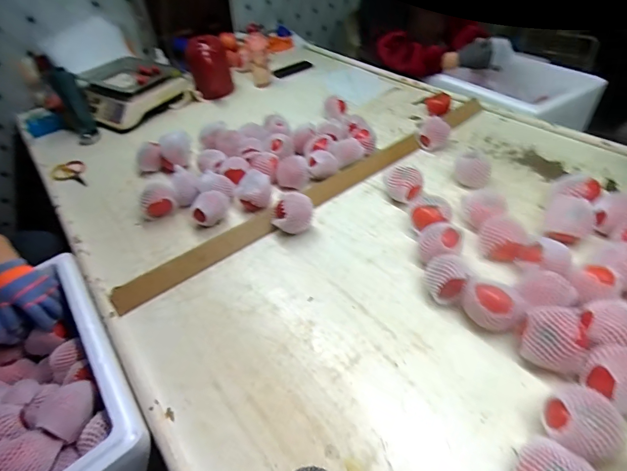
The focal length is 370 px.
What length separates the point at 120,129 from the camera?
4.035ft

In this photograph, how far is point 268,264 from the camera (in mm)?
777

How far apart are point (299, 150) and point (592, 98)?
38.15 inches

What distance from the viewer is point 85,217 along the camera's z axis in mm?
941

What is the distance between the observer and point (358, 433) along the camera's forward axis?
53.4 centimetres

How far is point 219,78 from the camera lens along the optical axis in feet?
4.334

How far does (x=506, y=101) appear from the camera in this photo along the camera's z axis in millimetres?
1156

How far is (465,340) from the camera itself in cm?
61.8

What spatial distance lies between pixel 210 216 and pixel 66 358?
0.388 metres

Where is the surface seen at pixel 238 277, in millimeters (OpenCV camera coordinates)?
(-154, 85, 760)

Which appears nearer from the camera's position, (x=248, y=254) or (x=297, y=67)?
(x=248, y=254)

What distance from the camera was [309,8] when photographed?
6.284ft

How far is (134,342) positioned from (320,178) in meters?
0.554

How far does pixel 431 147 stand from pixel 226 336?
722 mm

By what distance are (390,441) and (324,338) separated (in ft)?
0.616

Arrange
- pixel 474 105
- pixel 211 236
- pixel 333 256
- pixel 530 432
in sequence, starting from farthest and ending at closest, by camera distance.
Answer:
pixel 474 105 → pixel 211 236 → pixel 333 256 → pixel 530 432

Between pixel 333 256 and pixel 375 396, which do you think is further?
pixel 333 256

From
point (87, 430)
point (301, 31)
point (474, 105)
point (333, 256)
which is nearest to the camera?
point (87, 430)

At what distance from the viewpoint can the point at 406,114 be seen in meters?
1.189

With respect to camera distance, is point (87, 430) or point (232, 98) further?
point (232, 98)

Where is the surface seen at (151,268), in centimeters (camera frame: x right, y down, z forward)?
(-35.1, 7.2, 80.7)

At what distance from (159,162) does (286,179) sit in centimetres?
40.7

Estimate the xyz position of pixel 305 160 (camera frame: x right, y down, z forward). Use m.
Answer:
(-0.021, -0.192, 0.949)
